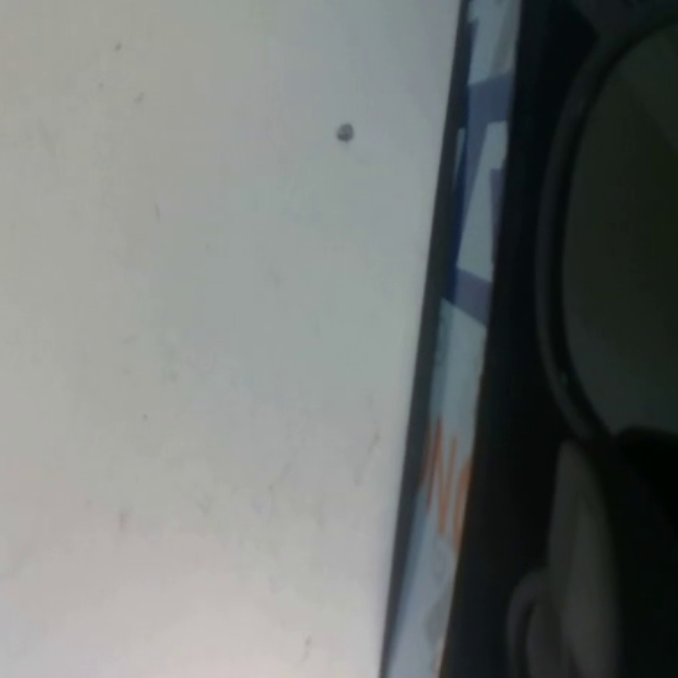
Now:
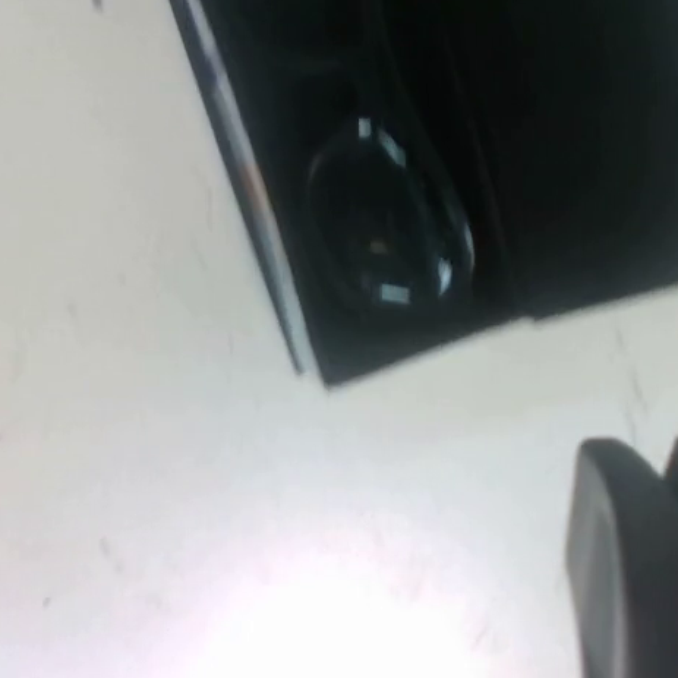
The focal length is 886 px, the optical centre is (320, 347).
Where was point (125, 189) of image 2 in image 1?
[258, 358]
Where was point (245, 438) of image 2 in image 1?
out of view
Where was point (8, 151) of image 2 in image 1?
[129, 251]
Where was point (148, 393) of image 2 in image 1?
[171, 628]
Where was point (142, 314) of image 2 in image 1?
[209, 524]
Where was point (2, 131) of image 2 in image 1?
[133, 222]
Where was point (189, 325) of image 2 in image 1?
[263, 563]
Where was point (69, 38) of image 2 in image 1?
[273, 139]
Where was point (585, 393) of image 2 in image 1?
out of view
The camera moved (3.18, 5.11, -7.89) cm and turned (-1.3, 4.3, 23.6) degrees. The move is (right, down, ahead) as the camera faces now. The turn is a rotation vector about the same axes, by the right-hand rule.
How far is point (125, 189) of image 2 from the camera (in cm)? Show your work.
In image 1: (258, 358)
Lens distortion: small
Without the rotation = (258, 358) rotated by (1.3, -4.3, -23.6) degrees = (198, 376)
Parallax in y = 376 - 189 = 187 px
Pixels from centre = 376 - 347 = 29 px
Depth = (focal length * move down - pixels from centre * move ahead) / parallax = (886 * 5.11 - 29 * (-7.89)) / 187 = (4527.46 - (-228.81)) / 187 = 4756.27 / 187 = 25.4 cm
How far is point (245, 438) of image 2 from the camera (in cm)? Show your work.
In image 1: out of view, so can't triangulate
Depth ~ 27.2 cm
